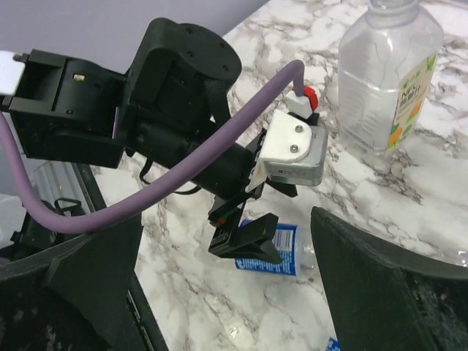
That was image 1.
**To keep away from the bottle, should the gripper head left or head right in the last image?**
left

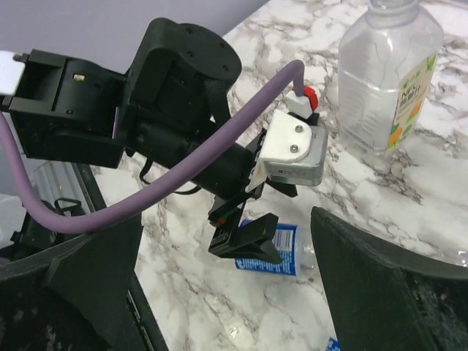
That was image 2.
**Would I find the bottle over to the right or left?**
right

